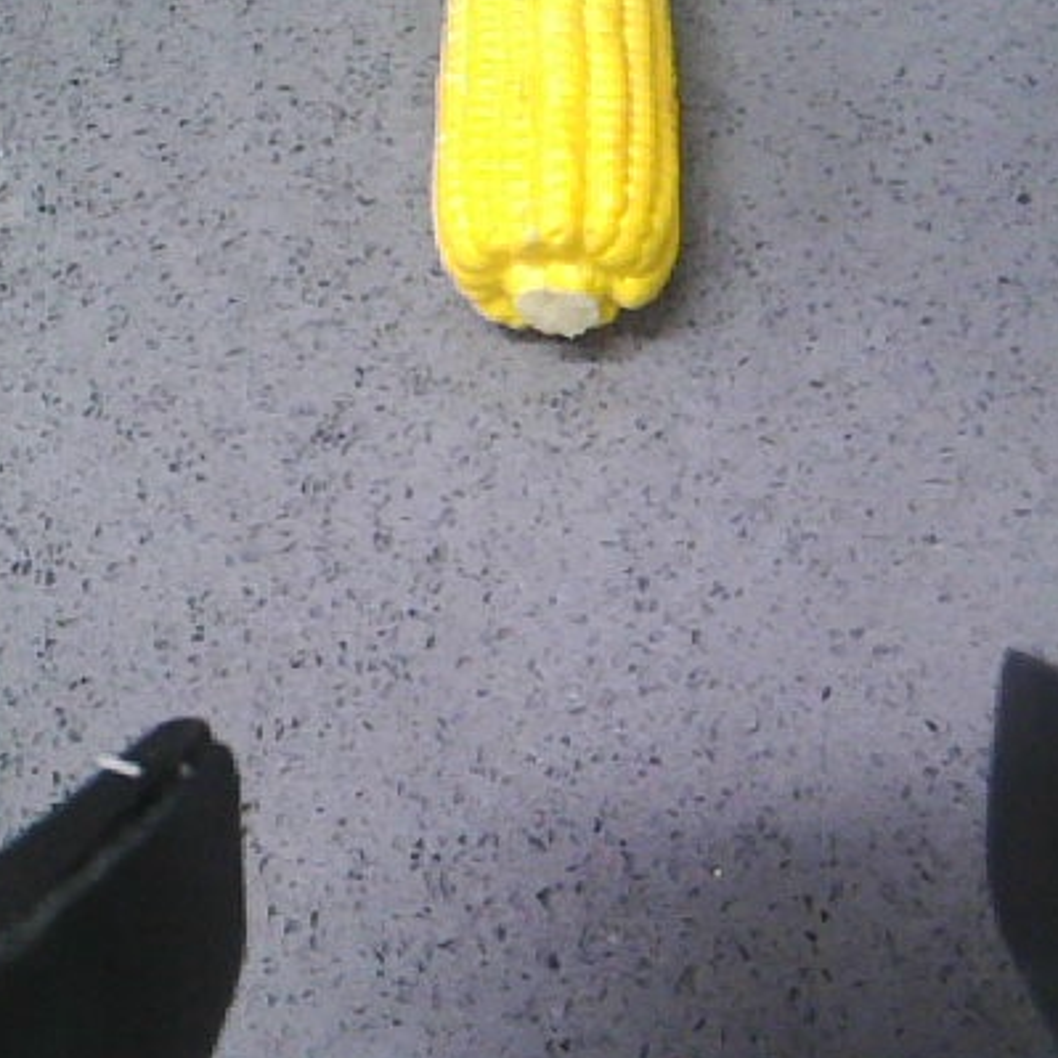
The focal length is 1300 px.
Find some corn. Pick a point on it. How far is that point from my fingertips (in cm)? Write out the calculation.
Where the fingertips would meet: at (632, 804), depth: about 11.7 cm
Corn: at (558, 94), depth: about 25.9 cm
Forward = object depth - fingertip depth = 25.9 - 11.7 = 14.2 cm
Right of the fingertips: about -1.1 cm
Down from the fingertips: about -10.2 cm
Total distance = sqrt(forward^2 + right^2 + down^2) = sqrt(14.2^2 + (-1.1)^2 + (-10.2)^2) = 17.5 cm
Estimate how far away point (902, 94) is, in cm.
32.2
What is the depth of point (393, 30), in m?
0.325
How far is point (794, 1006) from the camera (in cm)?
22.6
